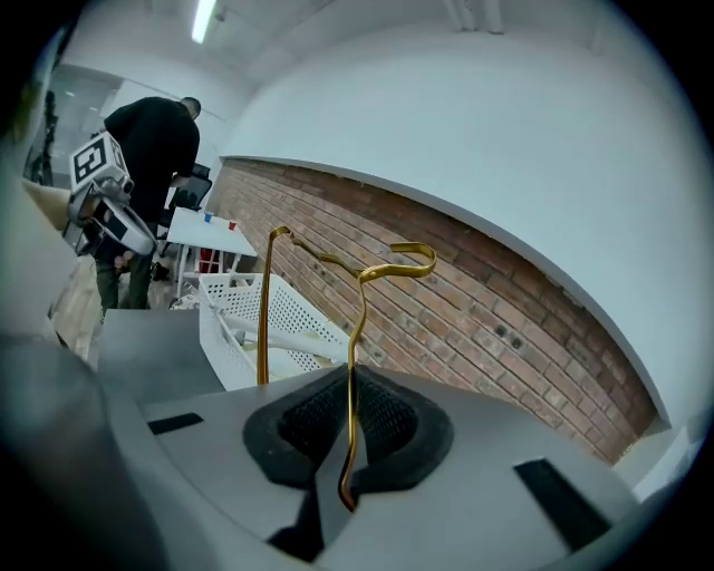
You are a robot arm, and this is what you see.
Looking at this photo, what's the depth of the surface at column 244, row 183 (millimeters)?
1502 mm
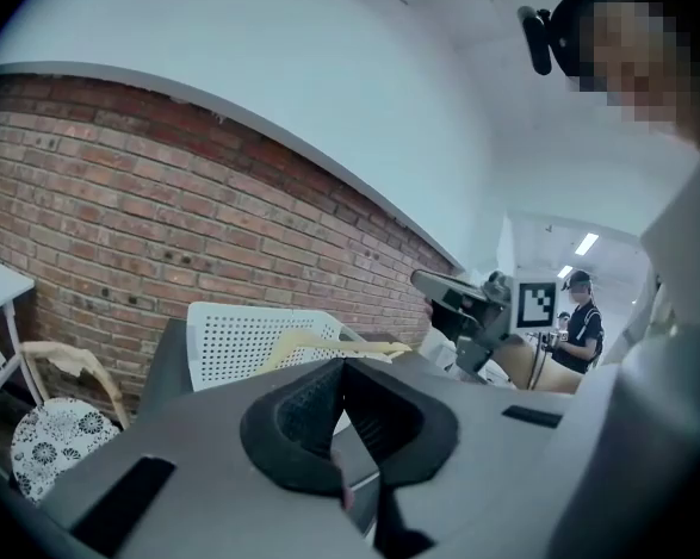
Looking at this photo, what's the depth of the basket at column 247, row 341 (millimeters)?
372 mm
